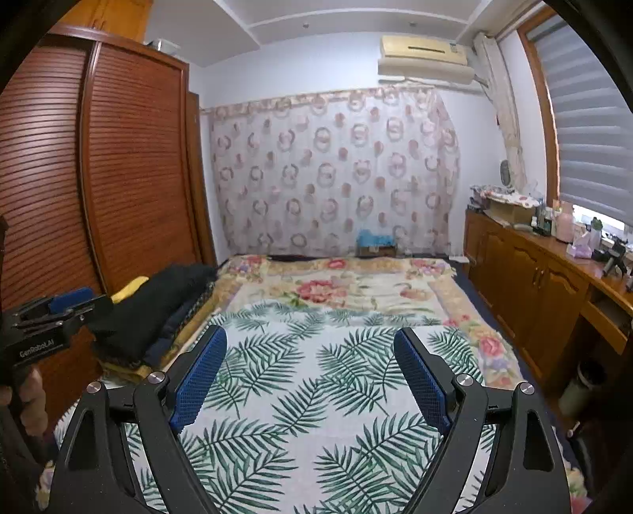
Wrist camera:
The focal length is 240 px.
Q1. Is the white sheet located at [316, 395] nearer the camera than the cream blanket located at [356, 288], or is it the reverse?
A1. white sheet

Q2. Determine the distance from the white sheet located at [316, 395] to the cream blanket located at [356, 288]. Use feet.
A2. 3.0

Q3. Identify whichever of the spot at [411, 418] and the spot at [303, 359] lies farther from the camera.
A3. spot at [303, 359]

Q4. The spot at [396, 152] and the spot at [311, 198]: which is further from the camera?
A4. spot at [311, 198]

Q5. Is the distance from the camera to the spot at [275, 286] greater than the distance to the spot at [481, 290]? (yes/no)
A5. no

